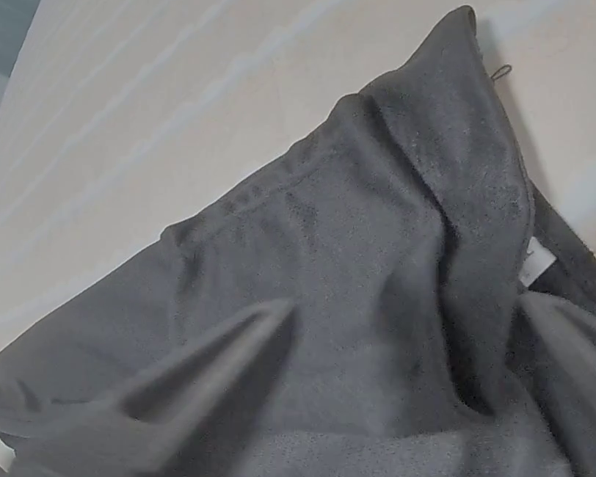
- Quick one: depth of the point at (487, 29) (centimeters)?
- 12.2cm.
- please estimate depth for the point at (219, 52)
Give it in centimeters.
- 23.6cm.
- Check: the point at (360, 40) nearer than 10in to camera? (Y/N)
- Y.
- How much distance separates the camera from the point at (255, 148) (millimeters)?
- 199mm.
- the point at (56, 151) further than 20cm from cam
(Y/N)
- Y.
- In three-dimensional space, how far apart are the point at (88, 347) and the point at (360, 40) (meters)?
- 0.277m.
